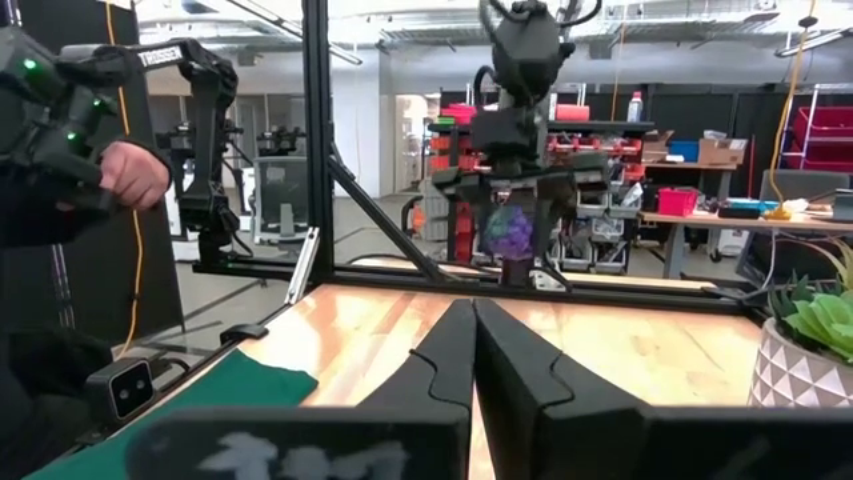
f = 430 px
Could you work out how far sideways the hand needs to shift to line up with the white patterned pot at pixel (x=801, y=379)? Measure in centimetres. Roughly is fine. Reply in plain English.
About 25 centimeters to the right, I think.
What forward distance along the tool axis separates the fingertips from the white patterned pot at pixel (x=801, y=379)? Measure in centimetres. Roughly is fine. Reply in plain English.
Approx. 15 centimeters.
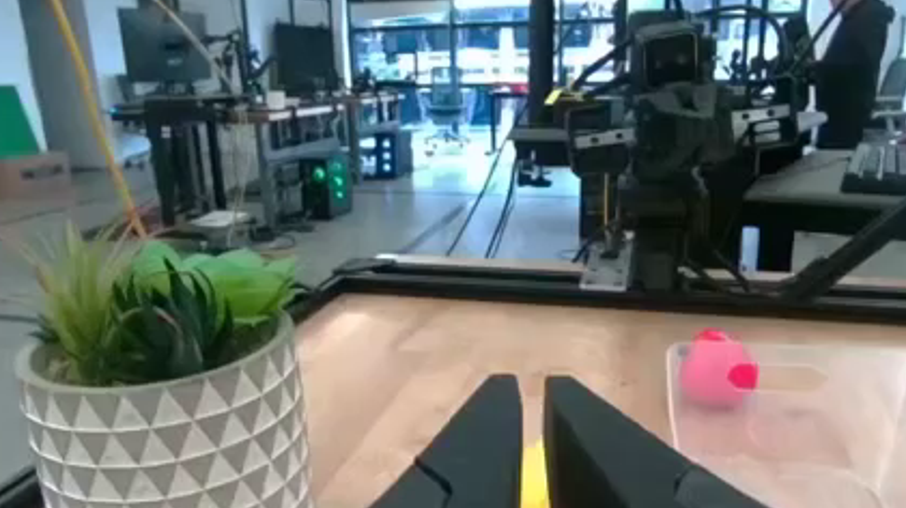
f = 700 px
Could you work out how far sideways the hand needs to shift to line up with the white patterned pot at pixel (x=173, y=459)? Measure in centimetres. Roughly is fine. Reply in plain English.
About 14 centimeters to the left, I think.
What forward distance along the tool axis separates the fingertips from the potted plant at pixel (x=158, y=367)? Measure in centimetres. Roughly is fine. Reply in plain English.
Approx. 18 centimeters.
